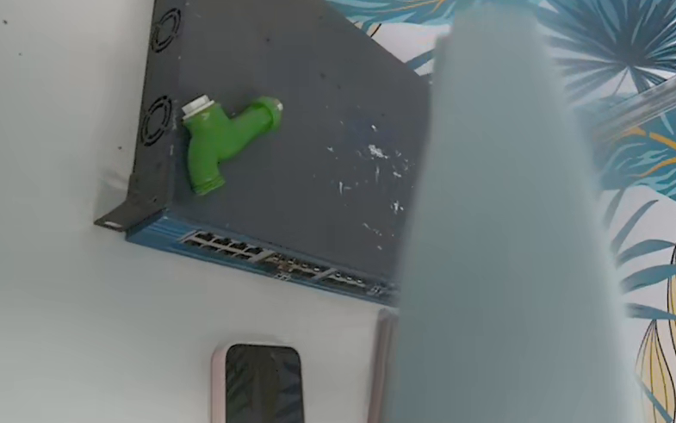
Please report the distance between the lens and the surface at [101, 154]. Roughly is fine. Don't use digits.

forty-five centimetres

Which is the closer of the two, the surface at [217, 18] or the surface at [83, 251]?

the surface at [83, 251]

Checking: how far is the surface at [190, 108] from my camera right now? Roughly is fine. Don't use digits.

forty-three centimetres

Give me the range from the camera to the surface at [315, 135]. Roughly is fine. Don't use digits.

fifty-five centimetres

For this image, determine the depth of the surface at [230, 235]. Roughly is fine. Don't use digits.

forty-five centimetres

